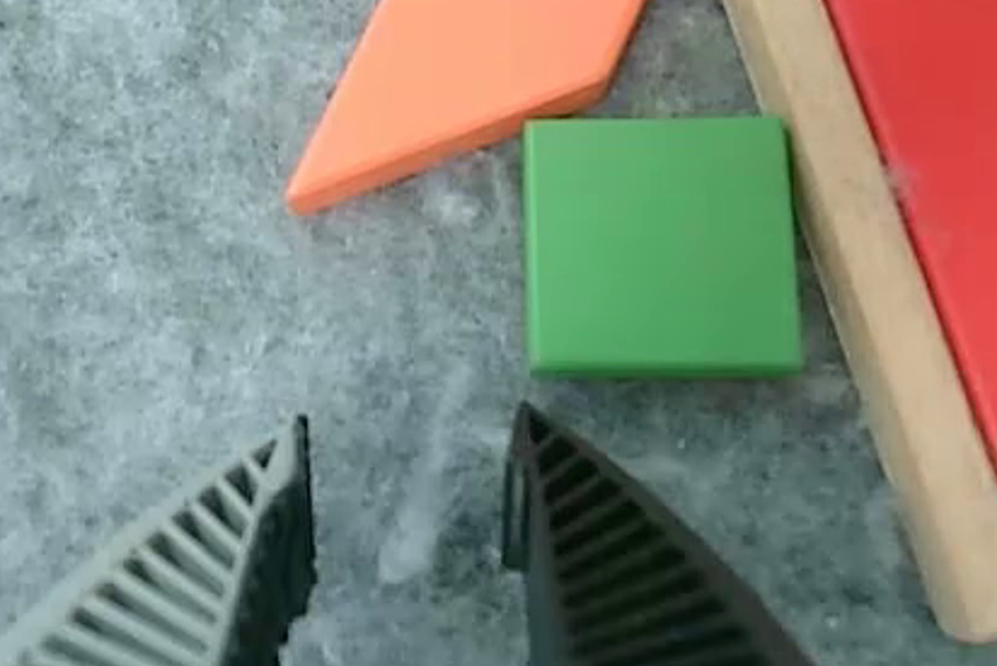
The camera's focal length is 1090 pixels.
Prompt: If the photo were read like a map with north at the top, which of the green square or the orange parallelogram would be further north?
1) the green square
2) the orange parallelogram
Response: 2)

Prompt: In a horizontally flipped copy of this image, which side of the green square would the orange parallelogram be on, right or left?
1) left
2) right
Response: 2)

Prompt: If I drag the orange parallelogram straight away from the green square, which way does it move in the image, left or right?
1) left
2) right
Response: 1)

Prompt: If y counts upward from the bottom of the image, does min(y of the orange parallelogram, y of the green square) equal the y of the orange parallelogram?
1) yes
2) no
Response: 2)

